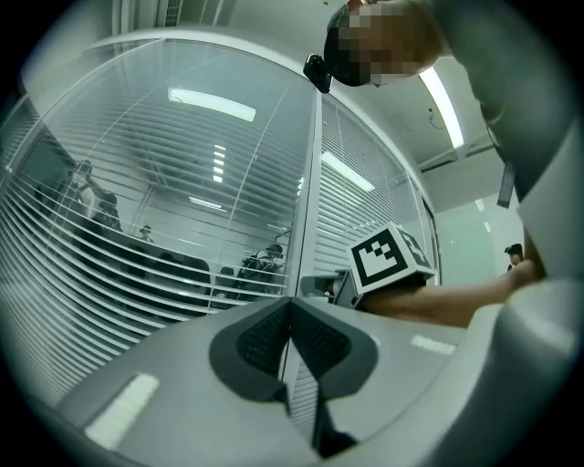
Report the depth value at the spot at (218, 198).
Approximately 27.3 cm

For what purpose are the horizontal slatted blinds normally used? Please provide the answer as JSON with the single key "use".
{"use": "controlling light and providing privacy at a window"}

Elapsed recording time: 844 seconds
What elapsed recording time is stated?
The stated elapsed recording time is 844 seconds.

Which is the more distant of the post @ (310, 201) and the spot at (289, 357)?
The post @ (310, 201)

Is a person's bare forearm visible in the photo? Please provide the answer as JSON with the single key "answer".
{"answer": "yes"}

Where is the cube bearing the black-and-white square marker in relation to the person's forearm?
The cube is next to the person's forearm, near the hand.

